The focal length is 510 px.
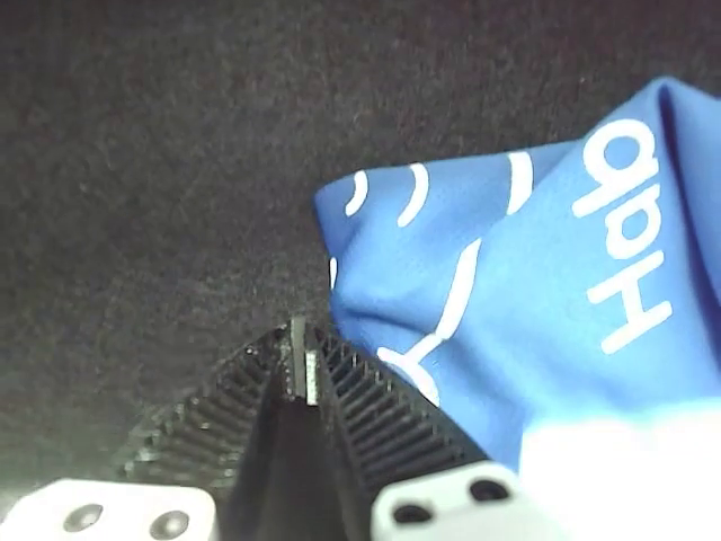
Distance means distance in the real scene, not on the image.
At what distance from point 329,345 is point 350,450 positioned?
0.034 metres

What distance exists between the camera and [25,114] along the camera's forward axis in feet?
0.430

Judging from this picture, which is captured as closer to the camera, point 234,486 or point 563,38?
point 234,486

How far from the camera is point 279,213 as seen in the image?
134 millimetres

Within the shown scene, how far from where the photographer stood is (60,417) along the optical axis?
14.0 cm

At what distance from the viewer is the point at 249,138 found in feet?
0.427

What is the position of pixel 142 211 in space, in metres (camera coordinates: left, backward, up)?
(0.053, -0.133, 0.013)

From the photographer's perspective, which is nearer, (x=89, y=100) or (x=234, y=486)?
(x=234, y=486)

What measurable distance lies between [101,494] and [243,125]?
0.089m

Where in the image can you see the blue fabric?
(530, 306)

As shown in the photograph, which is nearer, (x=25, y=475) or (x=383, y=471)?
(x=383, y=471)

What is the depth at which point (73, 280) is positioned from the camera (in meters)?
0.137

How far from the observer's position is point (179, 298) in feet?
0.450

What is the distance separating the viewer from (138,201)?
5.21 inches

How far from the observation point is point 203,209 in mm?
133

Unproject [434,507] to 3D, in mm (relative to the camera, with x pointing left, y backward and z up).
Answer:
(-12, -73, -35)

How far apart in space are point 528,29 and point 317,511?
135 mm

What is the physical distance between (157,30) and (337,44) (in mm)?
46
